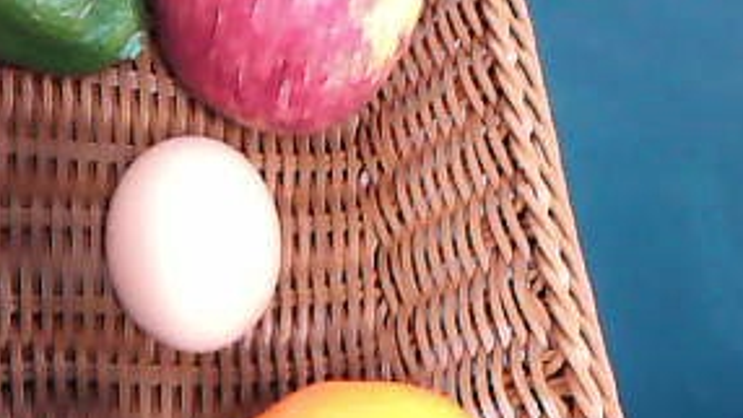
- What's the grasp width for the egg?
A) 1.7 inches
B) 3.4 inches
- A
